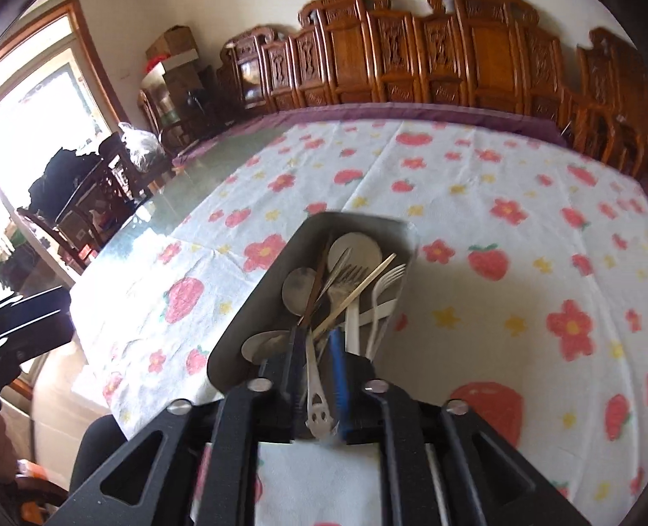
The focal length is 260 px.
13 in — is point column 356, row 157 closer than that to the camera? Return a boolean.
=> false
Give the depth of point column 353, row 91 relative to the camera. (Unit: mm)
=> 1128 mm
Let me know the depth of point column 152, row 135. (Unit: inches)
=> 55.5 in
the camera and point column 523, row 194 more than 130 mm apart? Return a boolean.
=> true
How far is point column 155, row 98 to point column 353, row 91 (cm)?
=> 139.9 cm
